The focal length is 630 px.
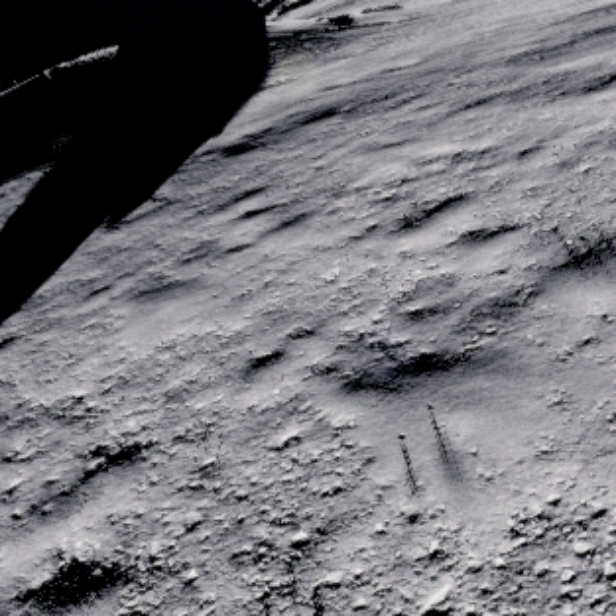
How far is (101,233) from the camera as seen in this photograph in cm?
1128

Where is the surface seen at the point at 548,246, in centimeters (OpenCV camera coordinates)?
(203, -54, 521)

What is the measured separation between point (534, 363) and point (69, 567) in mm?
3120

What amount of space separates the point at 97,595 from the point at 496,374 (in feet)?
8.73

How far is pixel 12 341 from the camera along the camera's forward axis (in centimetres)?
822

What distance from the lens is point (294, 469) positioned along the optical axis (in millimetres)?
4165

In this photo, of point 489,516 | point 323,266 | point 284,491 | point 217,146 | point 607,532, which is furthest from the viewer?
point 217,146

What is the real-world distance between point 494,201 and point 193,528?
4189 mm

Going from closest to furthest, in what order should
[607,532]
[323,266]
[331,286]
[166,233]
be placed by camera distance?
[607,532], [331,286], [323,266], [166,233]

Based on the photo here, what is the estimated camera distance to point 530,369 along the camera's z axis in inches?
160

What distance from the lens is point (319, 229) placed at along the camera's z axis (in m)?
7.51

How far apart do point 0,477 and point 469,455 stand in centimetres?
382

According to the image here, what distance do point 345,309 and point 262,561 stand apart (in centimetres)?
244

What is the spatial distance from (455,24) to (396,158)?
12913mm

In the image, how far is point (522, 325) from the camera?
4470 millimetres

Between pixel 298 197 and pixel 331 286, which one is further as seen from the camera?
pixel 298 197

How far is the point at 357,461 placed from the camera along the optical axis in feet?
13.1

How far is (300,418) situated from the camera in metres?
4.58

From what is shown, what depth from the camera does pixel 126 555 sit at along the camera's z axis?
13.5 feet

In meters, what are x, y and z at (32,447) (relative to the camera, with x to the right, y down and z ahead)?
(-2.29, 1.10, 5.68)

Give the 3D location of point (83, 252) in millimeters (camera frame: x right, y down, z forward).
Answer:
(-3698, -988, 10611)

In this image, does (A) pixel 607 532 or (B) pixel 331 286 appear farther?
(B) pixel 331 286

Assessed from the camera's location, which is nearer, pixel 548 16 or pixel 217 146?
pixel 217 146
